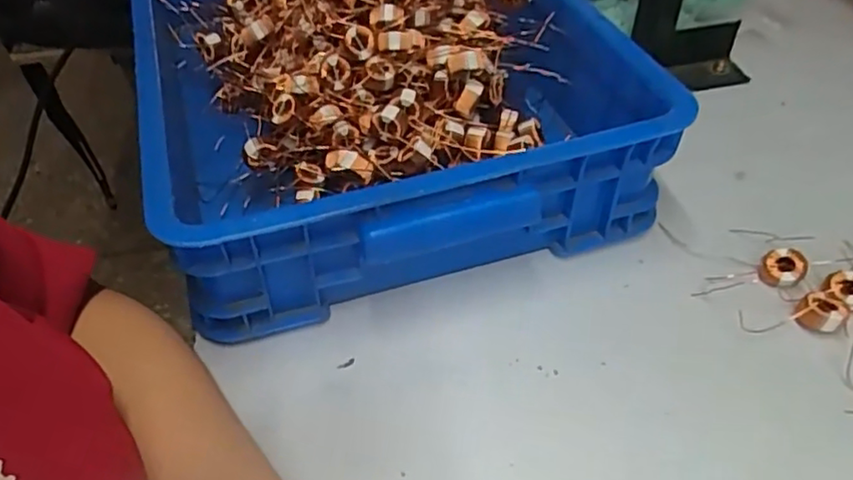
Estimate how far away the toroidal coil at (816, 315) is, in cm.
37.7
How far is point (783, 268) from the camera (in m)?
0.394
